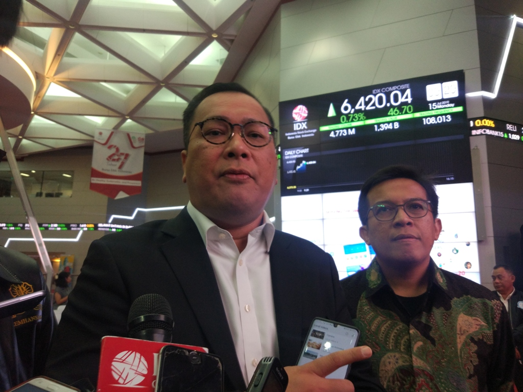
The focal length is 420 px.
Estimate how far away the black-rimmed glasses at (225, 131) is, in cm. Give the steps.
Opposite edges: (193, 127), (274, 134)
Actual span ≈ 14.6 cm
Apparent span = √((274 − 193)² + (134 − 127)²) = 81 px
Depth = focal length × actual span ÷ apparent span = 420 × 14.6 ÷ 81 = 75.7 cm
